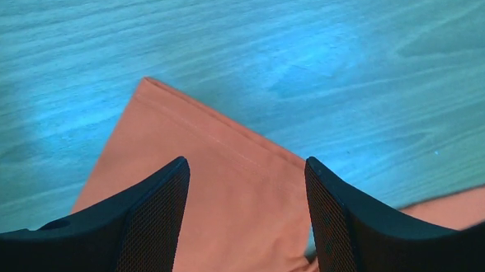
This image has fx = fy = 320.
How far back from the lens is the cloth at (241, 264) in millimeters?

245

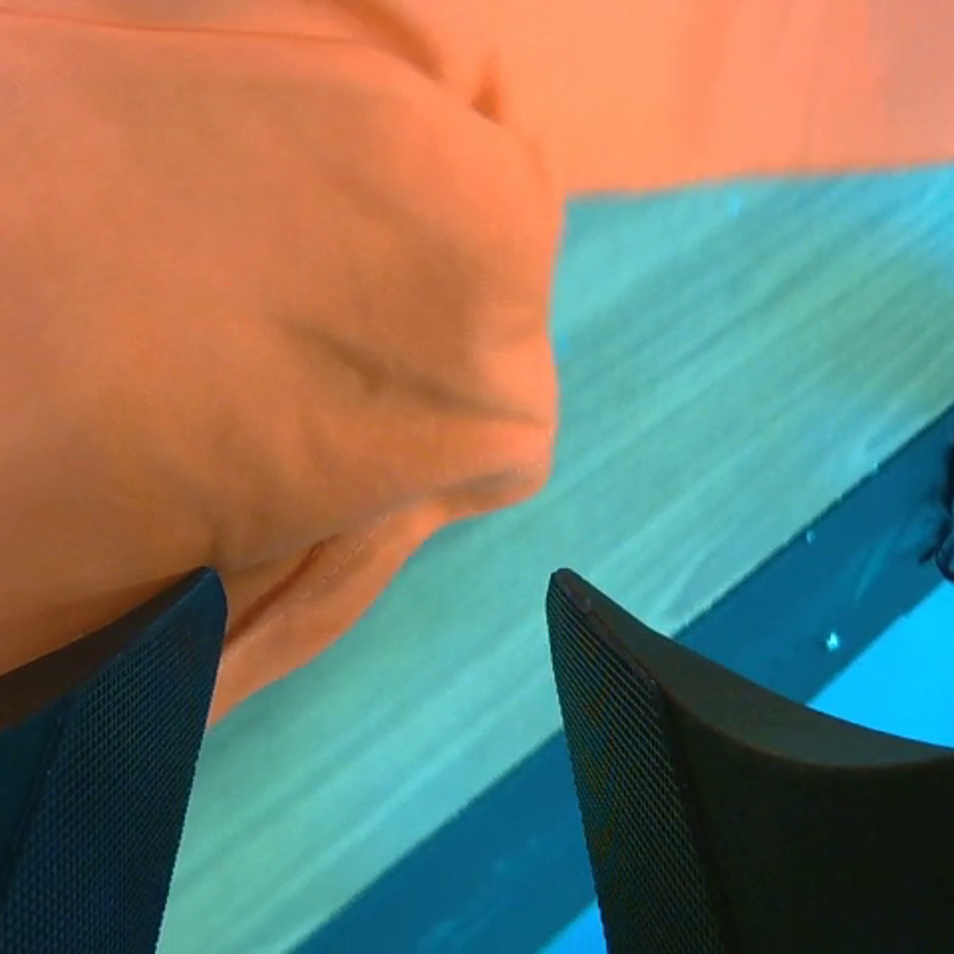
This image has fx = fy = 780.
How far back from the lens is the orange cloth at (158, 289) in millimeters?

120

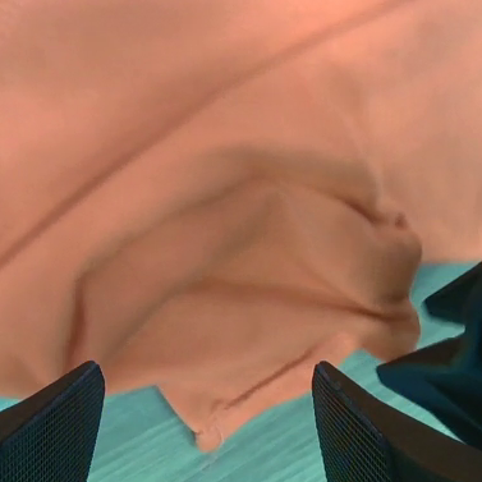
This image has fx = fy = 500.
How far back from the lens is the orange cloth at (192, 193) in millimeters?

188

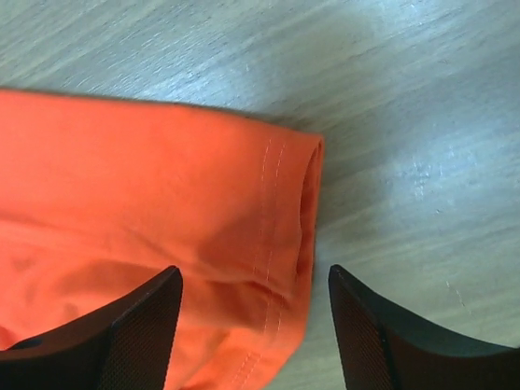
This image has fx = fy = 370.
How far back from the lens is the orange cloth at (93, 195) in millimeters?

174

